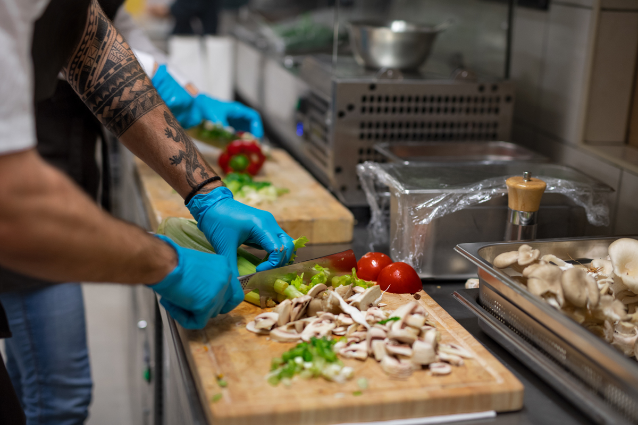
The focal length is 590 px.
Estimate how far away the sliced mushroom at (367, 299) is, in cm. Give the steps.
Endpoints: (355, 307), (379, 285)
Real size ≈ 5.7 cm
Apparent size = √((379 - 355)² + (307 - 285)²) = 33 px
Distance = focal length · real size / apparent size = 590 · 5.7 / 33 = 101.9 cm
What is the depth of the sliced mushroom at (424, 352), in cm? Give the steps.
Endpoints: (421, 340), (421, 364)
Real size ≈ 3.5 cm
Apparent size = 364 - 340 = 24 px
Distance = focal length · real size / apparent size = 590 · 3.5 / 24 = 86.0 cm
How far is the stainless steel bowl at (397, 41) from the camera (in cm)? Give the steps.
Endpoints: (346, 25), (449, 25)
Real size ≈ 30.1 cm
Apparent size = 449 - 346 = 103 px
Distance = focal length · real size / apparent size = 590 · 30.1 / 103 = 172.4 cm
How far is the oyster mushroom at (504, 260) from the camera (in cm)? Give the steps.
Endpoints: (493, 264), (518, 252)
Real size ≈ 4.6 cm
Apparent size = √((518 - 493)² + (264 - 252)²) = 28 px
Distance = focal length · real size / apparent size = 590 · 4.6 / 28 = 96.9 cm
